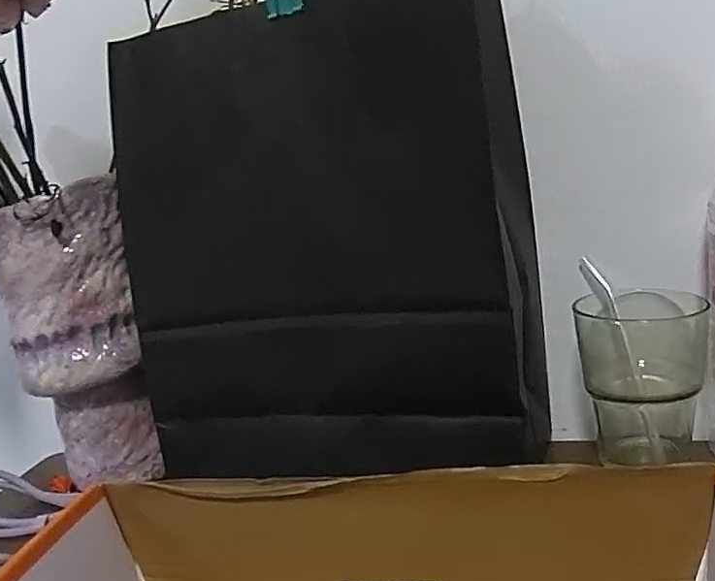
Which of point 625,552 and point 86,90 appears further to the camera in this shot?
point 86,90

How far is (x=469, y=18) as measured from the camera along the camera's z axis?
1.161ft

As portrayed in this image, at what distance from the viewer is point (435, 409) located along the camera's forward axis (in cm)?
41.5

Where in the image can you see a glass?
(639, 376)

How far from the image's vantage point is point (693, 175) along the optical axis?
44.2 centimetres

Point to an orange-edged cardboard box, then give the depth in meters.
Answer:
(420, 532), 0.332 meters

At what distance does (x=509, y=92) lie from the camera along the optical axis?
1.419ft

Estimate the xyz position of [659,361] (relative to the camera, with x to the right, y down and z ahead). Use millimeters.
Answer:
(178, 37, 403)

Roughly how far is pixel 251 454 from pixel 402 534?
16.4 centimetres

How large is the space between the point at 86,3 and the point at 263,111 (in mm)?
278

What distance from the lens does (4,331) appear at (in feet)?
2.318

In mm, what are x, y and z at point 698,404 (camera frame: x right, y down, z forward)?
(212, 64, 415)

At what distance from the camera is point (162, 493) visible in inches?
14.65

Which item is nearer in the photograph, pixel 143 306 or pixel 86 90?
pixel 143 306

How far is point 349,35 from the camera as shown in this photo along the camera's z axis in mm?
398

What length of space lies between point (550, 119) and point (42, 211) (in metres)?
0.350

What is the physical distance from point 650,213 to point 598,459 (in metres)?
0.173

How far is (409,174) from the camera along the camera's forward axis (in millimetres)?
391

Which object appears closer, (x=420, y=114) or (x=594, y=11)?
(x=420, y=114)
